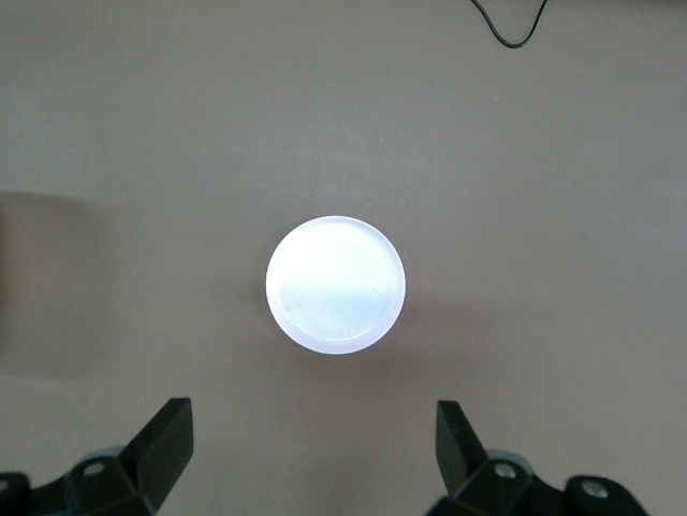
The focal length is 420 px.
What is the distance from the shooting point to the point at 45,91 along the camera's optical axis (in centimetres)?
55.9

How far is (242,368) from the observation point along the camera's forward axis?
0.59m

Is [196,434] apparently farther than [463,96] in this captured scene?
Yes

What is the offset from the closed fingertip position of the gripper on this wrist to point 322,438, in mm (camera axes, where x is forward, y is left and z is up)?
(428, 23, -195)

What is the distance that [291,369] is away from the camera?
585 millimetres

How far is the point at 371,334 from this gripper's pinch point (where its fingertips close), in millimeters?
405

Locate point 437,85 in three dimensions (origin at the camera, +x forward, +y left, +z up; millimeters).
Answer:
(549, -121, 231)

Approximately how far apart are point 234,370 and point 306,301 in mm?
144

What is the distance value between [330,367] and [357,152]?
29.8cm

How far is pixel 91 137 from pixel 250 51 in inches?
9.72

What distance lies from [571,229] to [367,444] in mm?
412

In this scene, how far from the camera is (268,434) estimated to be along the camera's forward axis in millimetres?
593

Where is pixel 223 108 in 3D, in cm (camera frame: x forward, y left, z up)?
(55.6, 16.4, 20.4)

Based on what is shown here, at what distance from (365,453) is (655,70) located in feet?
2.13

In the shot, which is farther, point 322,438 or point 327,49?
point 322,438

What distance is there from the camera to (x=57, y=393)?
1.948 ft

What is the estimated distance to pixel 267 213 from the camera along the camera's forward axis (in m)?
0.57

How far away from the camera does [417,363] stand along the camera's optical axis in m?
0.58

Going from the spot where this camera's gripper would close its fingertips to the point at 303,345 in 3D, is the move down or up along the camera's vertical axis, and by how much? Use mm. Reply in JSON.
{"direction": "down", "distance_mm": 57}

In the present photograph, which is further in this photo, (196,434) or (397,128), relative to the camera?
(196,434)

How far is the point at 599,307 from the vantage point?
56.9cm

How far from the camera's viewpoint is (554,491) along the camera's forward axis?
105mm

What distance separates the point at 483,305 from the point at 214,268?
376 mm

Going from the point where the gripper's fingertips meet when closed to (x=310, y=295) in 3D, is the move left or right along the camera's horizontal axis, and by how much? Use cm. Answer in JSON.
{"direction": "left", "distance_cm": 3.8}

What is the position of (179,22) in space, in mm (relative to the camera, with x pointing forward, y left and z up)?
(547, 221, 316)
